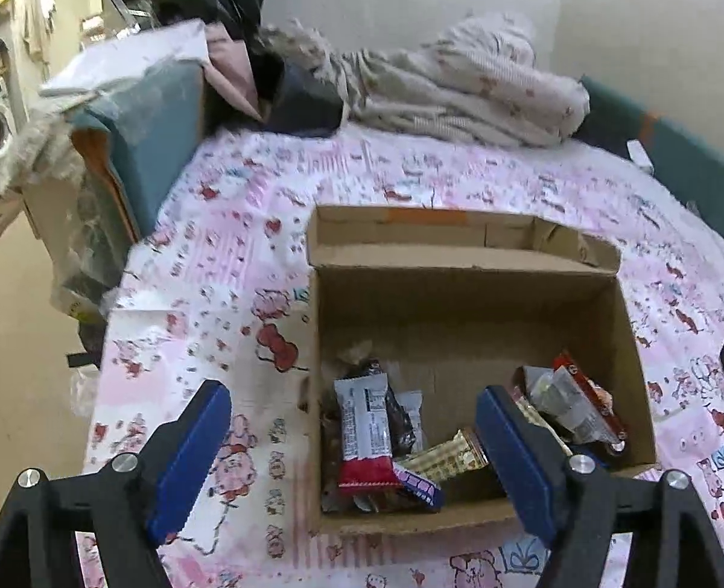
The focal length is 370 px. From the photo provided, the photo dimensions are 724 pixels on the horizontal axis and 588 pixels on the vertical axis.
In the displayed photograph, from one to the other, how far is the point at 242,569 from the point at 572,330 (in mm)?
388

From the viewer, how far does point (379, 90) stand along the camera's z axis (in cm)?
96.3

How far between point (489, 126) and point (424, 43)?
0.424m

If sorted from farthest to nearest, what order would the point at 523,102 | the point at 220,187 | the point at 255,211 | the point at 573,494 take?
the point at 523,102 > the point at 220,187 > the point at 255,211 > the point at 573,494

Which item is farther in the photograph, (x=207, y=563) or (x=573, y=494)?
(x=207, y=563)

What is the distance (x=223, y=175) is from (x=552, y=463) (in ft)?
2.230

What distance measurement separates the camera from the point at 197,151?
0.736 metres

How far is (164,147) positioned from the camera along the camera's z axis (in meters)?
0.510

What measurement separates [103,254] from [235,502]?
1.678 ft

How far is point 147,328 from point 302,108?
0.660 metres

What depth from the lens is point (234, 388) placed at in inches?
13.48

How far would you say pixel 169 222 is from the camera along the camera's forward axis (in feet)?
1.631

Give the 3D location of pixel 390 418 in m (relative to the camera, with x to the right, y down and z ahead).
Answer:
(0.024, 0.103, 0.296)

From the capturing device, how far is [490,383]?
337mm

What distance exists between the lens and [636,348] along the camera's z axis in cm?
25.9

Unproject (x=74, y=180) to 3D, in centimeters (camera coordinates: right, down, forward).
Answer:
(-54.6, -21.6, 52.8)

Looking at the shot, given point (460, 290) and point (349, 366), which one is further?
point (349, 366)

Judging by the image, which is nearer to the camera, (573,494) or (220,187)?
(573,494)

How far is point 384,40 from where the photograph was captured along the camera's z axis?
4.462 feet

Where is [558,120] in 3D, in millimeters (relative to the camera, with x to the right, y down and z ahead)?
(588, -510, 907)

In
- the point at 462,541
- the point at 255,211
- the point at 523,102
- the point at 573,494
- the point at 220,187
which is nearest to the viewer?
the point at 573,494

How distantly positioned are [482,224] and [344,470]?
339 mm

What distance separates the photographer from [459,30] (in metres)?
1.001
